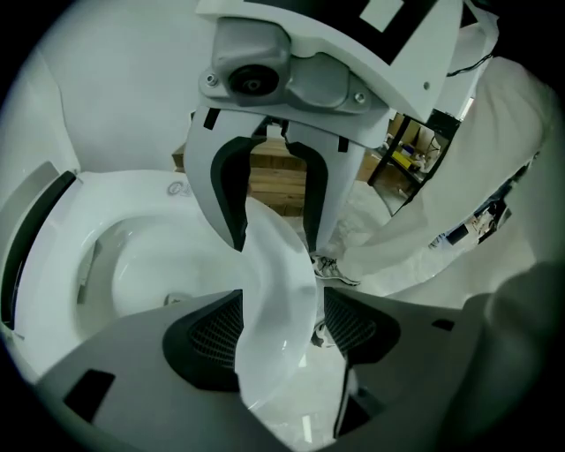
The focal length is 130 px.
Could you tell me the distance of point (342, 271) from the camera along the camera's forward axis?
496 mm

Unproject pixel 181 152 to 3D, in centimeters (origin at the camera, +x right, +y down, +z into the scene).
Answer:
(-68.5, -48.0, 69.4)

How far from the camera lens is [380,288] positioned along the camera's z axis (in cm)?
56.8

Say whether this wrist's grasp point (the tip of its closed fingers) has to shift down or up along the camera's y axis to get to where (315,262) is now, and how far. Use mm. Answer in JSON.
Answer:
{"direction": "down", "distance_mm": 115}

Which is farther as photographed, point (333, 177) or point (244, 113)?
point (333, 177)

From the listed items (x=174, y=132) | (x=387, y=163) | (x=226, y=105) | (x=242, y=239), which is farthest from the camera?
(x=387, y=163)

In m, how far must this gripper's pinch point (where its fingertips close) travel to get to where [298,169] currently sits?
0.901

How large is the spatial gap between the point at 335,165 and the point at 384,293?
780 mm

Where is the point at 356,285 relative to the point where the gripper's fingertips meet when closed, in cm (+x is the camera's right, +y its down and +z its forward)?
(33.3, 23.9, 44.9)

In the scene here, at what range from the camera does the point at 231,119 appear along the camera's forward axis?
0.069 m

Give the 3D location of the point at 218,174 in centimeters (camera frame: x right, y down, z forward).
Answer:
(-4.8, -3.6, 8.8)

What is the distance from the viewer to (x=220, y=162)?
3.31 inches

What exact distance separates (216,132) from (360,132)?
0.308 feet

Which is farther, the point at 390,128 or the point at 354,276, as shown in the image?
the point at 390,128

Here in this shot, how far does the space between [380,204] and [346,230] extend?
59.3 cm

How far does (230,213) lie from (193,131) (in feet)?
0.218

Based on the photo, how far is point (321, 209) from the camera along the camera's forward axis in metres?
0.101

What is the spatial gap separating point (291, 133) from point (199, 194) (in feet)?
0.266

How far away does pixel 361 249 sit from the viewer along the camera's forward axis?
395 mm

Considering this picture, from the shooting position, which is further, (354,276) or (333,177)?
(354,276)

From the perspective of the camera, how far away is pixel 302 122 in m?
0.070

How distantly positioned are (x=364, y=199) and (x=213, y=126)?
1237mm

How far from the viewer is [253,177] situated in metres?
0.786

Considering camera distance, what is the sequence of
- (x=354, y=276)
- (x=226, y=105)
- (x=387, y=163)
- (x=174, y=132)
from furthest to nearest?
1. (x=387, y=163)
2. (x=174, y=132)
3. (x=354, y=276)
4. (x=226, y=105)

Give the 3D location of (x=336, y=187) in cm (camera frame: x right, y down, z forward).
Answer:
(3.8, -2.7, 9.3)

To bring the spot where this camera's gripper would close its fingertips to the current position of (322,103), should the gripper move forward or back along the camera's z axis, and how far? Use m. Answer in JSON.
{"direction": "back", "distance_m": 0.053}

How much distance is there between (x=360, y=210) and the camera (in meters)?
0.946
